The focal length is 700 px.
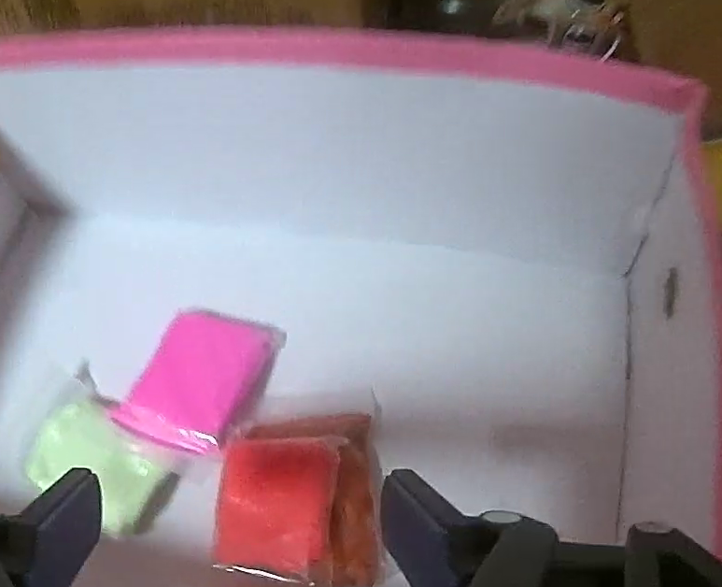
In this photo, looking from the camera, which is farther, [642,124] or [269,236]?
[269,236]

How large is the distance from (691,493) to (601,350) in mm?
96

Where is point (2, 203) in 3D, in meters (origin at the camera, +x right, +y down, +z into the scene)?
(-0.157, -0.042, 0.276)

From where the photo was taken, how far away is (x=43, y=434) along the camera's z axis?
235mm

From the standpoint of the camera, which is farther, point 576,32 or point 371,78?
point 576,32

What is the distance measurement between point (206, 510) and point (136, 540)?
1.05 inches

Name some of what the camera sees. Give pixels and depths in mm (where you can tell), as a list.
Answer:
- pink packet (208, 375): 237 mm
- red packet (284, 506): 198 mm
- pale green packet (87, 458)

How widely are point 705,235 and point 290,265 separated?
156mm

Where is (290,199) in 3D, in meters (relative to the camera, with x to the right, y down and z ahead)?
(-0.026, -0.035, 0.257)

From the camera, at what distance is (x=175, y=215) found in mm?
276

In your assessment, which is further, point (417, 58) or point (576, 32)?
point (576, 32)

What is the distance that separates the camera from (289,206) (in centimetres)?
26.0

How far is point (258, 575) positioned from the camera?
0.205m

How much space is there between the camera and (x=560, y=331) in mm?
243

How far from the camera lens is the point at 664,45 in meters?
0.269

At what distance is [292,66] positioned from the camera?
20.3 cm

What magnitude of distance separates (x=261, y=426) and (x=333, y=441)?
3.1 cm

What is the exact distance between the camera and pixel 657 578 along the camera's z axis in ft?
0.246
